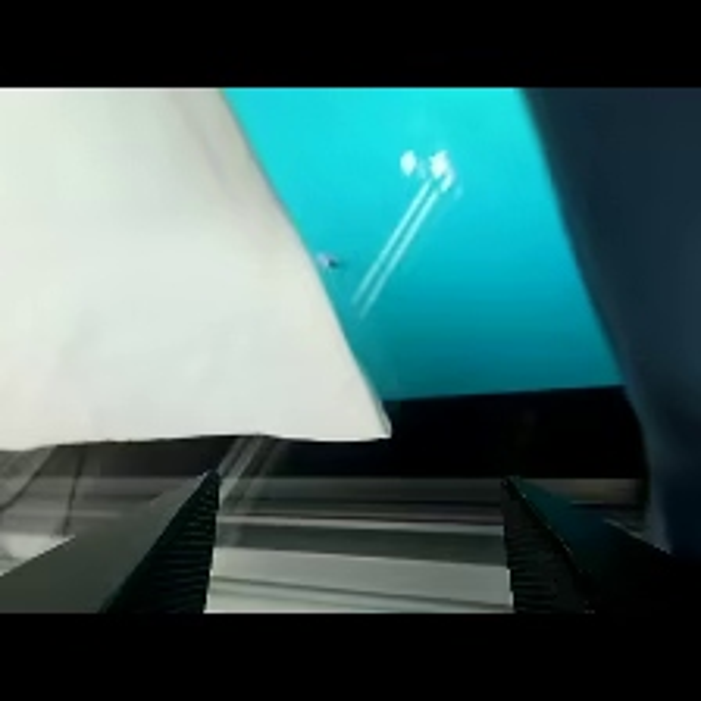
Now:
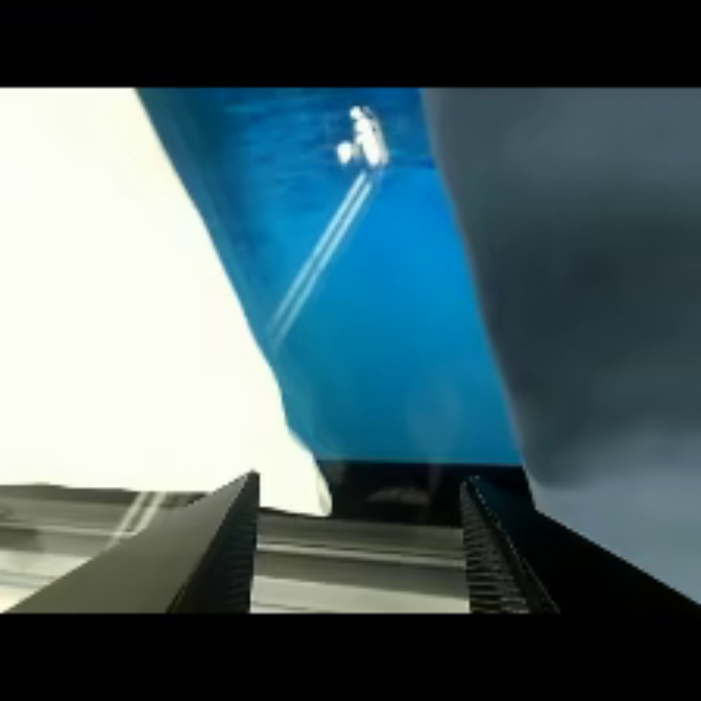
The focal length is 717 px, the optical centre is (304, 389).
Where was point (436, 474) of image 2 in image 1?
[514, 402]
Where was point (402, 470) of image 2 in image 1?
[470, 402]
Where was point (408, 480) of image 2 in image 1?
[479, 414]
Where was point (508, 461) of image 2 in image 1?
[609, 374]
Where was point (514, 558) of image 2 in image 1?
on the gripper
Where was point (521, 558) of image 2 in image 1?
on the gripper
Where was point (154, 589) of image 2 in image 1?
on the gripper
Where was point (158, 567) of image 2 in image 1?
on the gripper
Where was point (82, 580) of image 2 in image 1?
on the gripper
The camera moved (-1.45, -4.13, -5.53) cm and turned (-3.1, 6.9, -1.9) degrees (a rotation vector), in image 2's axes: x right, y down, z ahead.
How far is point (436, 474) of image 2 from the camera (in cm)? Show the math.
Match in image 1: (514, 402)
Lens distortion: small
Without the rotation = (514, 402) rotated by (3.1, -6.9, 1.9) degrees = (423, 369)
Disparity in y = 369 - 474 = -105 px
Pixels from centre = 369 - 389 = -20 px
Depth = (focal length × move down - pixels from centre × move ahead) / disparity = (717 × (-4.13) - (-20) × (-5.53)) / (-105) = (-2961.21 - 110.6) / (-105) = -3071.81 / (-105) = 29.3 cm
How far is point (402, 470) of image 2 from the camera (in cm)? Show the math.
Match in image 1: (470, 402)
Lens distortion: small
Without the rotation = (470, 402) rotated by (3.1, -6.9, 1.9) degrees = (381, 367)
Disparity in y = 367 - 470 = -103 px
Pixels from centre = 367 - 389 = -22 px
Depth = (focal length × move down - pixels from centre × move ahead) / disparity = (717 × (-4.13) - (-22) × (-5.53)) / (-103) = (-2961.21 - 121.66) / (-103) = -3082.87 / (-103) = 29.9 cm
